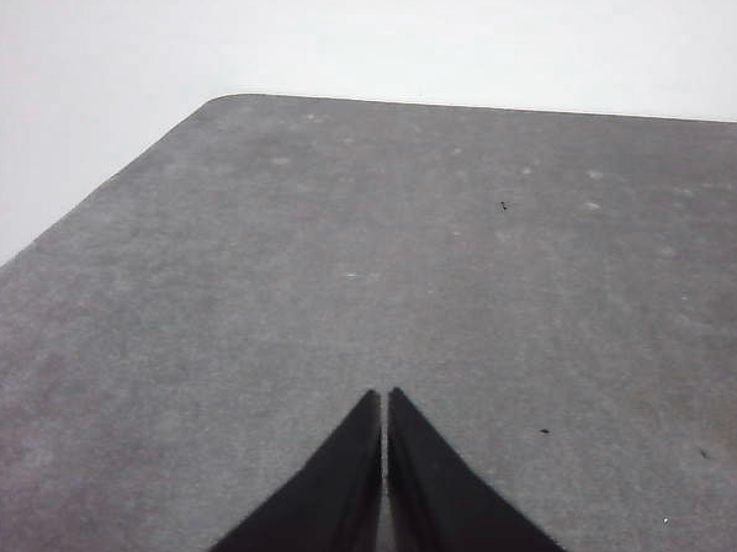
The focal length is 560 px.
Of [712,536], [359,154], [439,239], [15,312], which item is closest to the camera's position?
[712,536]

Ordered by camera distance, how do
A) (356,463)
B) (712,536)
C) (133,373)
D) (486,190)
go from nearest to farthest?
1. (356,463)
2. (712,536)
3. (133,373)
4. (486,190)

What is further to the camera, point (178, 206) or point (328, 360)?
point (178, 206)

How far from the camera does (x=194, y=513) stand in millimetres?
229

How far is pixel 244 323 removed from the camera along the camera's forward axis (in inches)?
12.96

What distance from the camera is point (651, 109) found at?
2.211ft

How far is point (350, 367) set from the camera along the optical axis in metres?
0.30

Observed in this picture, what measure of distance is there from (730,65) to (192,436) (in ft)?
2.31

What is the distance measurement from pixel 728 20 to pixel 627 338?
50.2 cm

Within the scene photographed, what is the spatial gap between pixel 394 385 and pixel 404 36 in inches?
19.65

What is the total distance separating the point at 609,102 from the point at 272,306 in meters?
0.53

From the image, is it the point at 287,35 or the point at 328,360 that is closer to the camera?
the point at 328,360

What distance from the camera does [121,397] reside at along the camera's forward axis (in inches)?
11.01

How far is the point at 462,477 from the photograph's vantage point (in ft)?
0.28

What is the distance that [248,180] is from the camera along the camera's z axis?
49.5 cm

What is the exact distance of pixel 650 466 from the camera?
249mm

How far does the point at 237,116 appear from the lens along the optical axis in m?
0.64

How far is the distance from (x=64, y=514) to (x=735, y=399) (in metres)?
0.32

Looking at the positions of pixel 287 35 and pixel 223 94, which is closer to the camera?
pixel 287 35

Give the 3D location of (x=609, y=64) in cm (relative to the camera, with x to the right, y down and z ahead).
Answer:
(28.3, -24.9, 65.1)

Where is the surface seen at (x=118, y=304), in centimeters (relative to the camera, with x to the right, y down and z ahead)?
(-14.9, 1.7, 34.2)

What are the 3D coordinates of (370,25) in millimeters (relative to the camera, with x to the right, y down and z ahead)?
(2, -293, 653)

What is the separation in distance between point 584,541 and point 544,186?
344mm
